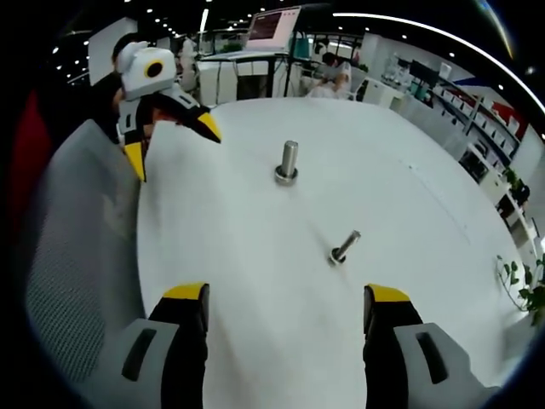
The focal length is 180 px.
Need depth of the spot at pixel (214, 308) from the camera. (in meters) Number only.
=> 0.153
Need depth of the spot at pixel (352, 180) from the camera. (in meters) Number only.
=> 0.303
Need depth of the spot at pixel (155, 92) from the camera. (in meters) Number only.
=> 0.168
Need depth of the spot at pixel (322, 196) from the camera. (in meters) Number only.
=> 0.267
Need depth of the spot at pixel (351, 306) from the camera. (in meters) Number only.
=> 0.166
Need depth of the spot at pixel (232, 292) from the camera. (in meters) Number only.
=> 0.167
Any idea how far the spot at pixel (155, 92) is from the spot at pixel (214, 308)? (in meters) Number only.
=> 0.284
